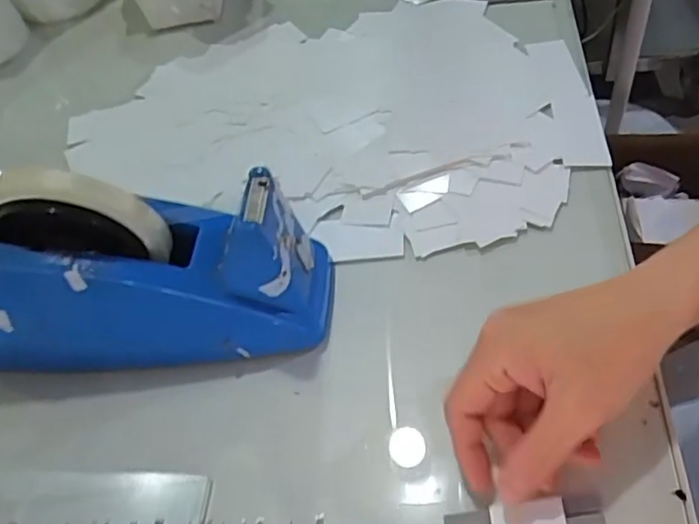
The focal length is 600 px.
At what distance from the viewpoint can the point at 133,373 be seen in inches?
15.32

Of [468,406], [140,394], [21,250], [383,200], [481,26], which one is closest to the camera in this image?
[468,406]

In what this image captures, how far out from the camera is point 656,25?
51.30 inches

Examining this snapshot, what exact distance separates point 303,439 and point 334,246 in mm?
130

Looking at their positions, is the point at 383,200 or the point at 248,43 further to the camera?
the point at 248,43

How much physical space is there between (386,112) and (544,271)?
0.182 m

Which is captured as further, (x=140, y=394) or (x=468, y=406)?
(x=140, y=394)

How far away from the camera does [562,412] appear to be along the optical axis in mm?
267

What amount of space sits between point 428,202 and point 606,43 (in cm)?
119.2

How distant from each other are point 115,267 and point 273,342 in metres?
0.094

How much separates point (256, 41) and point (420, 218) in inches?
10.27

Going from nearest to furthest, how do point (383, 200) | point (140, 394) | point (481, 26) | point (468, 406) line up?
point (468, 406)
point (140, 394)
point (383, 200)
point (481, 26)

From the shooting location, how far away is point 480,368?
284 millimetres

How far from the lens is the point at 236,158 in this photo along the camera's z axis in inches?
18.70

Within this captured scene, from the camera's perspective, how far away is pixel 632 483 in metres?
0.298

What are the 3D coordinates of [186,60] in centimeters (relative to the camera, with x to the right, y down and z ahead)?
(-14.4, -18.4, 56.7)

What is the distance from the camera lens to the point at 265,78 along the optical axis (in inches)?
20.30

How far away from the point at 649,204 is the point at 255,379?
86.0 cm

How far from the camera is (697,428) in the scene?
17.38 inches

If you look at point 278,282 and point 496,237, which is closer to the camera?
point 278,282

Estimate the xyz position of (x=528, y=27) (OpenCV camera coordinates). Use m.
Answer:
(0.164, -0.215, 0.525)

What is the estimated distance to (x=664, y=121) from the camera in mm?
1456

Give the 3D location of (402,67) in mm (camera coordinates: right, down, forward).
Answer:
(45, -162, 493)
